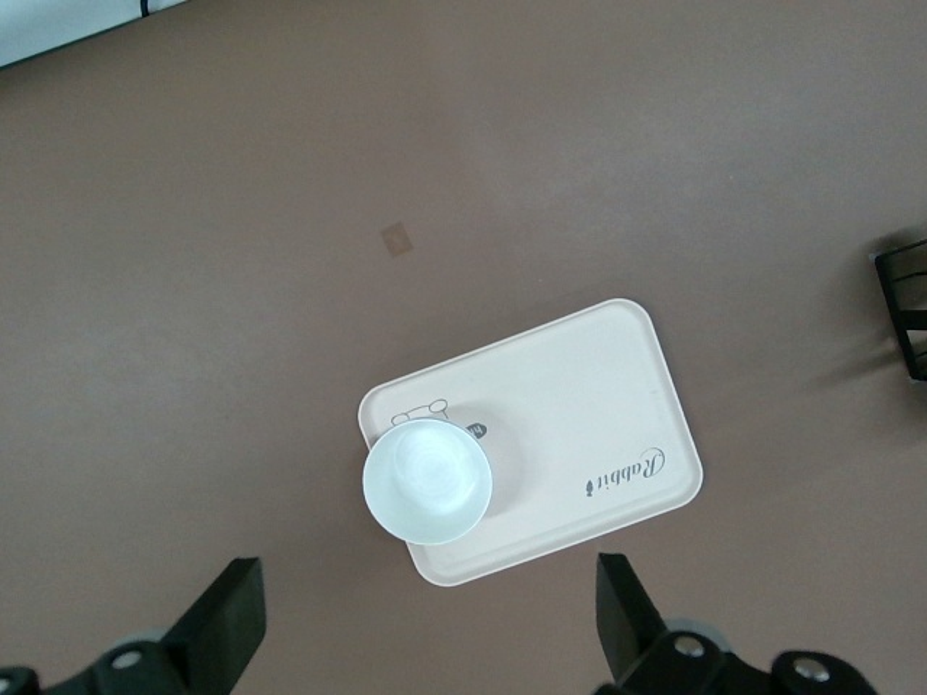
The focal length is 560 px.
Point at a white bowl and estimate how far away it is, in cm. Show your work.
Pixel: (426, 469)
Edges: (364, 481), (491, 481)
Span in pixels = 491 − 364 = 127 px
True span ≈ 11.8 cm
Distance = focal length × true span / span in pixels = 560 × 11.8 / 127 = 52.0 cm
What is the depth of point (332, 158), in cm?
55.0
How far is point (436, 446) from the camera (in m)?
0.55
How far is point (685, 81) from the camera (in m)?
0.53
